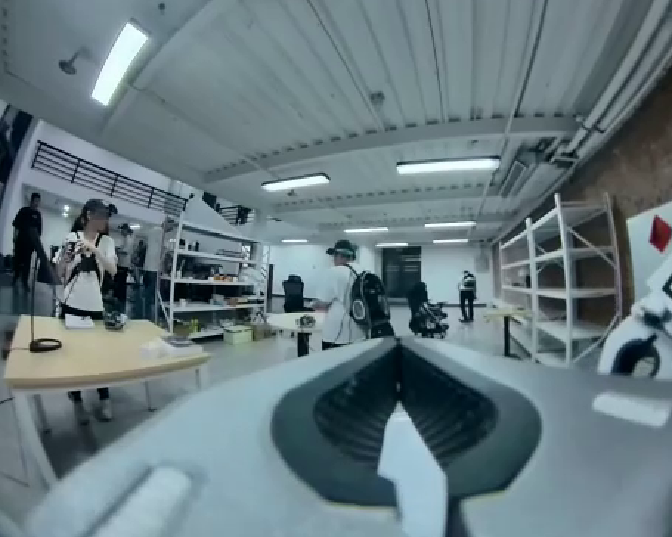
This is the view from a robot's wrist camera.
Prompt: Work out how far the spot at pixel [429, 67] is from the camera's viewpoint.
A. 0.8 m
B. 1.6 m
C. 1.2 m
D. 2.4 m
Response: C.

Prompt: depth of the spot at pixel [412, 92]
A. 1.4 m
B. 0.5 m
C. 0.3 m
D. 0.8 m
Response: A.

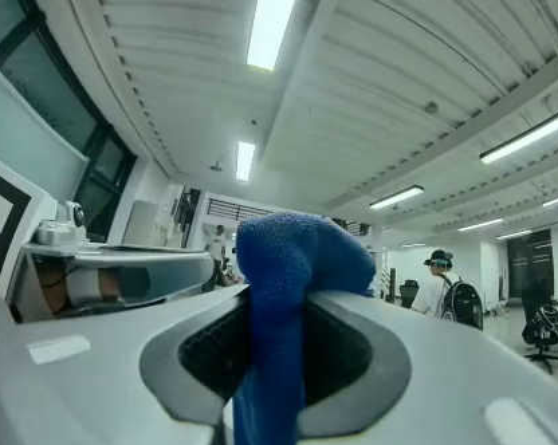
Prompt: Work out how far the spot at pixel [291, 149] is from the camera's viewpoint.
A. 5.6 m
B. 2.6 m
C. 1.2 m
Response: B.

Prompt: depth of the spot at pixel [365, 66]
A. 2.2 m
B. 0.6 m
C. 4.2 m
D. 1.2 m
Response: D.

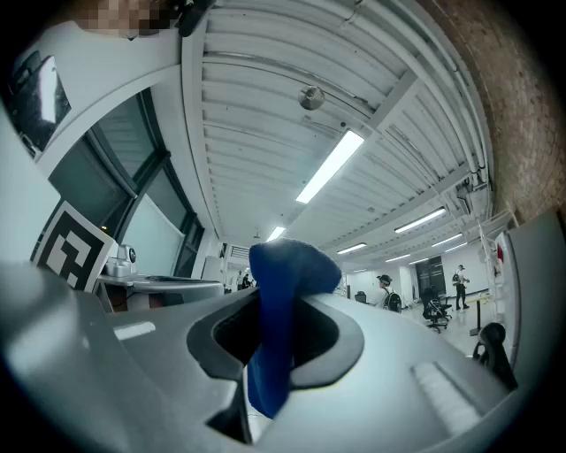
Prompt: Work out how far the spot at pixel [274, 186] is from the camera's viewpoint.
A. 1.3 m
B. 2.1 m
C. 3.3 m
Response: B.

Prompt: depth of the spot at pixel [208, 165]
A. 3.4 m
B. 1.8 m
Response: B.

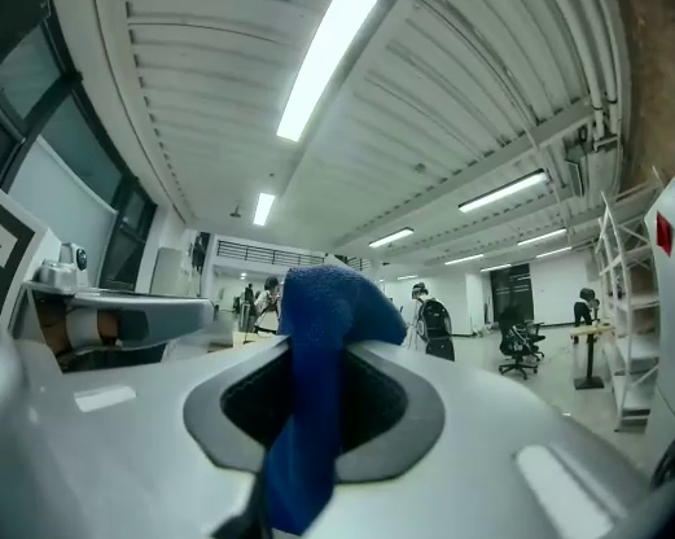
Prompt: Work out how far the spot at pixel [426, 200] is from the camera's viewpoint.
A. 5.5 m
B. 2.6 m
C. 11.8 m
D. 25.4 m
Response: B.

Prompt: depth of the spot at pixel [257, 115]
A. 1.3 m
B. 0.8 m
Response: A.

